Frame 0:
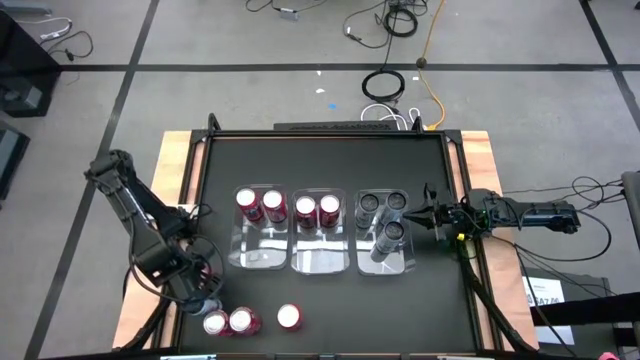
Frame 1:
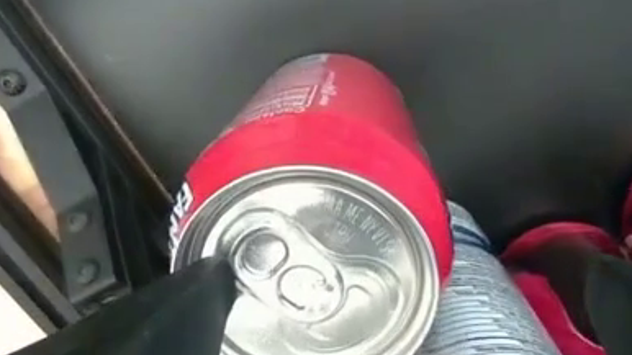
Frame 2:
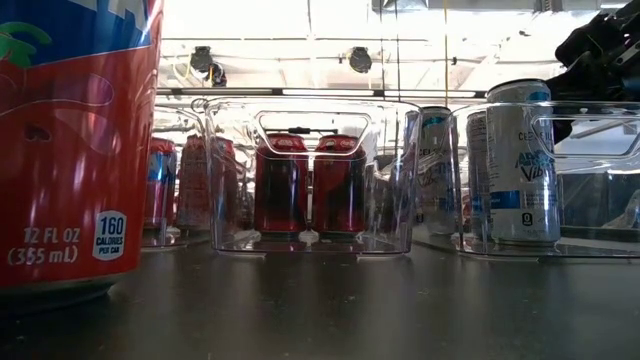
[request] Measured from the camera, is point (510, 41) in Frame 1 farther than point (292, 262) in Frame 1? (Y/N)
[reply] Y
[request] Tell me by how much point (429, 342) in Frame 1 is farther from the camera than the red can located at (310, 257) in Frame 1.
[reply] It's 3.1 cm farther away.
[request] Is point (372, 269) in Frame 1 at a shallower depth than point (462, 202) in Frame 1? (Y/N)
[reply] Y
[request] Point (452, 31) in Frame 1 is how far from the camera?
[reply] 20.5 cm.
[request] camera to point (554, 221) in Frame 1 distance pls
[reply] Maybe 23.2 cm.
